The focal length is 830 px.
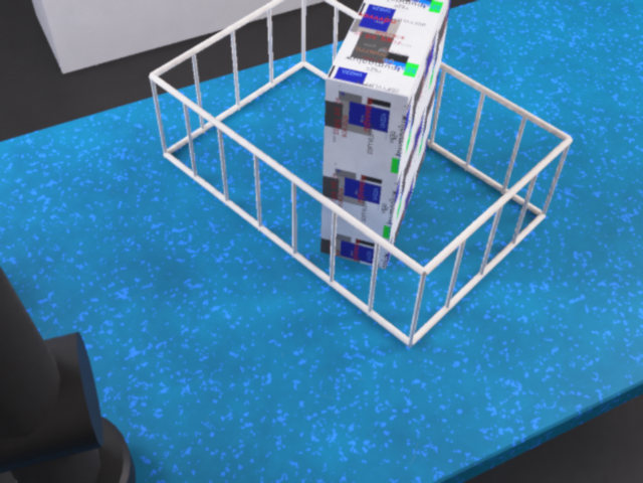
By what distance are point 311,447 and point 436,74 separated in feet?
1.124

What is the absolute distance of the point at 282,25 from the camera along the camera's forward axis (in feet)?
6.952

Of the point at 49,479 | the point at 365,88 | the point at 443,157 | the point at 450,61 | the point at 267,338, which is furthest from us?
the point at 450,61

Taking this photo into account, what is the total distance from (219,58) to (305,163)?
1.279 m

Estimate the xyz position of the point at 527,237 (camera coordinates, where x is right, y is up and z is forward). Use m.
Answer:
(0.193, 0.003, 0.774)

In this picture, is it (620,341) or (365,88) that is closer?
(365,88)

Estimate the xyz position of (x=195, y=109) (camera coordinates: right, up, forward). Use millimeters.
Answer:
(-110, 115, 722)

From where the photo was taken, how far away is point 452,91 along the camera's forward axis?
35.51 inches

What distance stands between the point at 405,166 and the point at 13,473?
0.373 m

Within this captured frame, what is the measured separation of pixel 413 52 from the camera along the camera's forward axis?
618mm

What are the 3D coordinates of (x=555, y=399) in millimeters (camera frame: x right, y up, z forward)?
(189, -128, 669)

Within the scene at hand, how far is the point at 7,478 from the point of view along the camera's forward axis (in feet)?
1.910

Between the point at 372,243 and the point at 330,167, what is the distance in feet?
0.297

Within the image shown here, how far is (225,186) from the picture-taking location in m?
0.771

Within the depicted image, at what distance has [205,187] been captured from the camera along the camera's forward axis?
0.800 metres

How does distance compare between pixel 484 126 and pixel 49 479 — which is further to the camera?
pixel 484 126

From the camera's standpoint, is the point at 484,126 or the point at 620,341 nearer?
the point at 620,341

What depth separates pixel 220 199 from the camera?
0.791 m

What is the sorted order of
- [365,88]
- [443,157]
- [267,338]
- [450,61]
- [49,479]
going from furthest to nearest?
[450,61], [443,157], [267,338], [365,88], [49,479]

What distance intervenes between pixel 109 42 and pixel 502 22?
124.7 centimetres

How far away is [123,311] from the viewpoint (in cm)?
71.4

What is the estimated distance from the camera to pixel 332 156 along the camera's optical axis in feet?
2.160

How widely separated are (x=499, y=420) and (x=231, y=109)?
0.422m
